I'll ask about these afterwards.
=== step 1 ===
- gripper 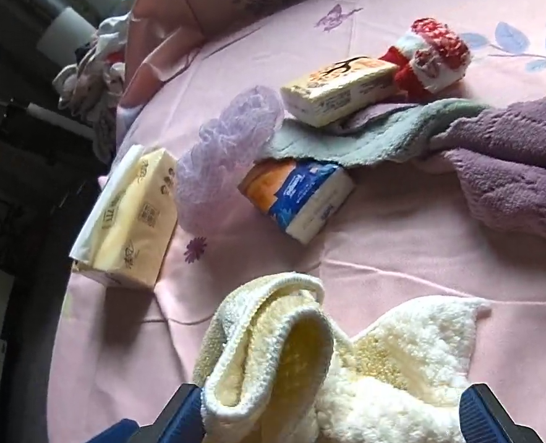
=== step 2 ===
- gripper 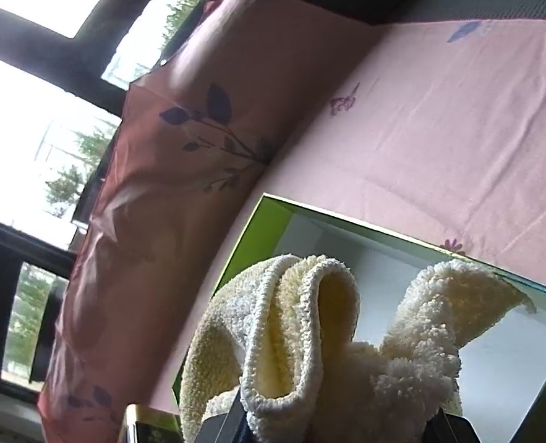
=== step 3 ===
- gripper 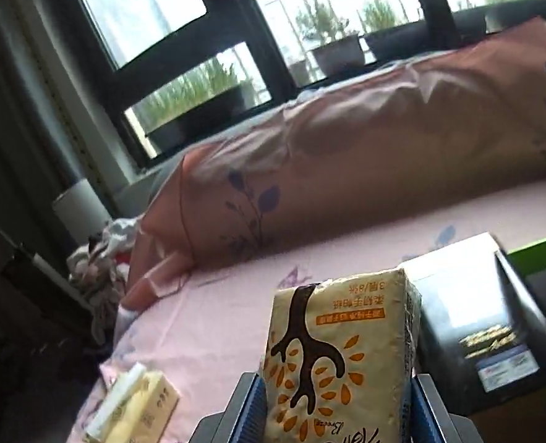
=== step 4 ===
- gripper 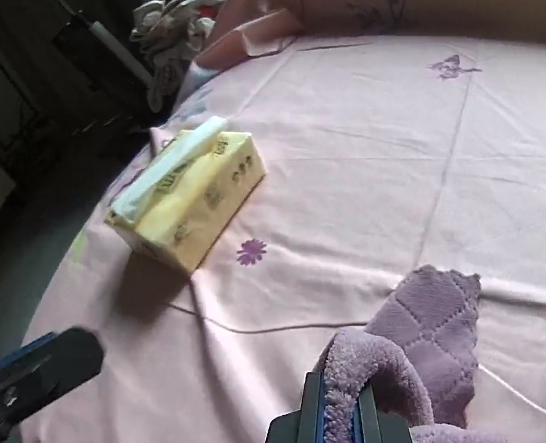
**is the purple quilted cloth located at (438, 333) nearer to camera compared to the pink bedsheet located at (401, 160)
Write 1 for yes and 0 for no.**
1

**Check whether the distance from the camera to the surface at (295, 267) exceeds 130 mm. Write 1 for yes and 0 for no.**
1

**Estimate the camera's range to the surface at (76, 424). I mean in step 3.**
Approximately 500 mm

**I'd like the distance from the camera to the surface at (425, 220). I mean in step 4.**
Approximately 247 mm

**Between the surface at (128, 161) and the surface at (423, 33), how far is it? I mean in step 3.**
Approximately 1193 mm

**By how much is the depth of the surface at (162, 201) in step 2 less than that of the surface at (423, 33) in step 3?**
515 mm

